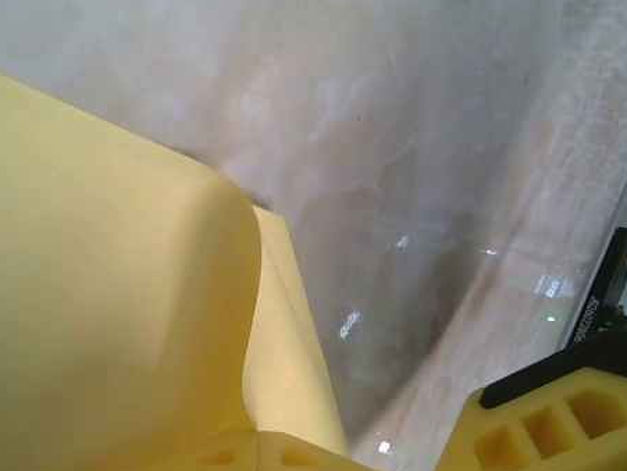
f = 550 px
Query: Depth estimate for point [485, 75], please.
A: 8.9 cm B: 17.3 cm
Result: B
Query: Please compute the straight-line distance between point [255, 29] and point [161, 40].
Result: 1.9 cm
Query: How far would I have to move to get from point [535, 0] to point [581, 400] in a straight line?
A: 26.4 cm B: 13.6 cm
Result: B
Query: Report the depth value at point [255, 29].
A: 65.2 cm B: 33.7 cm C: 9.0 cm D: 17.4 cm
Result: C
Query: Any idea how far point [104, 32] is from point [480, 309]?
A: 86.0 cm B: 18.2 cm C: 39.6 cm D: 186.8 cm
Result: B
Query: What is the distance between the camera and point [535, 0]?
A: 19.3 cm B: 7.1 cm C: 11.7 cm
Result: A
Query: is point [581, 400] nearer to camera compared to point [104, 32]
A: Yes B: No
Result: B
